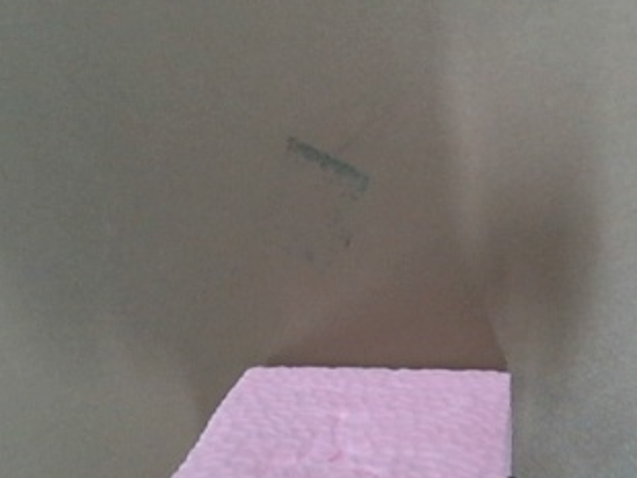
Q1. How far from the spot at pixel (631, 85) is the spot at pixel (280, 113)? Answer in mm. Leave out the unit.
A1. 74

Q2. Estimate the extra distance from the camera to the spot at pixel (68, 171) compared with the spot at pixel (592, 197). Answer in mm. Leave out the unit.
A2. 25

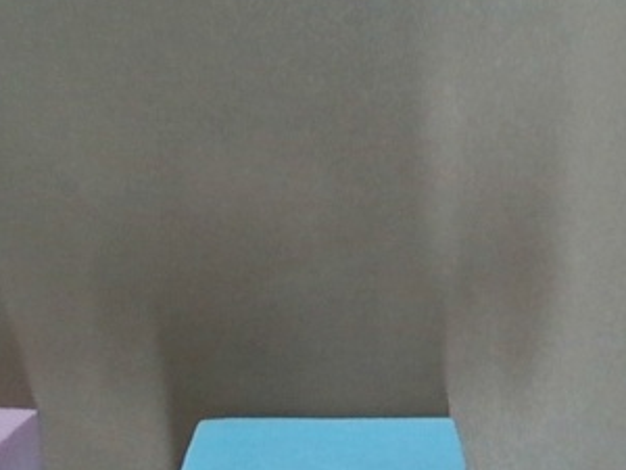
Q3. How far from the spot at pixel (524, 72) is the spot at pixel (554, 19)? Answer in mm. Leave out the unit.
A3. 13

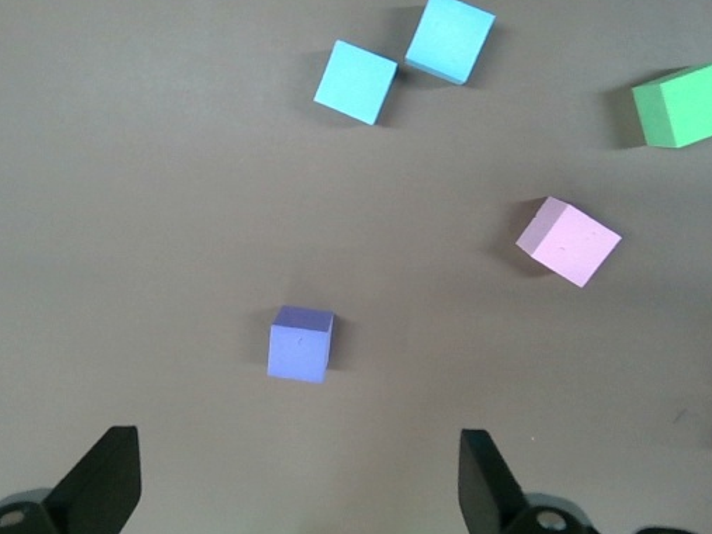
Q4. How far from the spot at pixel (649, 156) is the spot at pixel (398, 174)? Answer in mm. Leave out the unit.
A4. 255

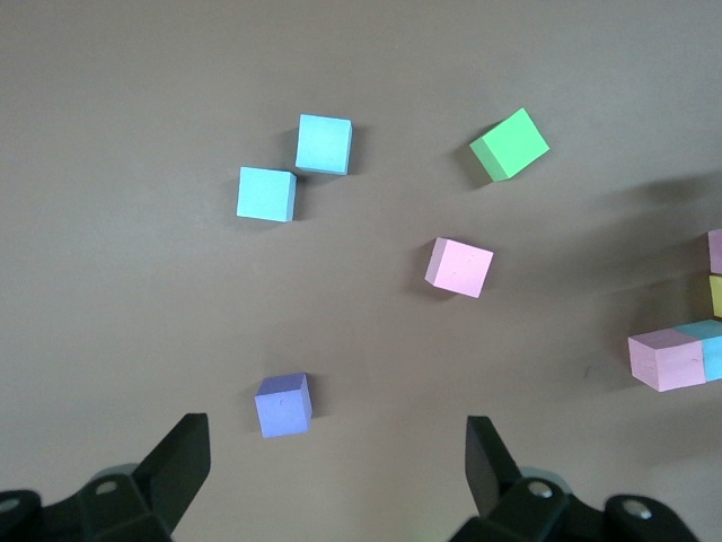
Q5. How far from the spot at pixel (537, 300) is the spot at pixel (62, 108)? Answer in mm. Leave out the unit.
A5. 686

